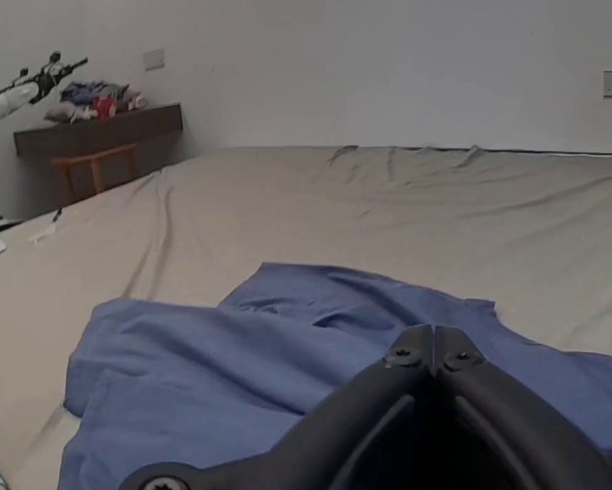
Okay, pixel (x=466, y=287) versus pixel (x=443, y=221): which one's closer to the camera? Pixel (x=466, y=287)
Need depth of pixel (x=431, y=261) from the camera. Approximately 60.3 cm
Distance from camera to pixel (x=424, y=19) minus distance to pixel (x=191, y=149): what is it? Approximately -80.4 cm
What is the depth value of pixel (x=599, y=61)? Approximately 92.6 cm
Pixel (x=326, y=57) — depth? Approximately 142.3 cm
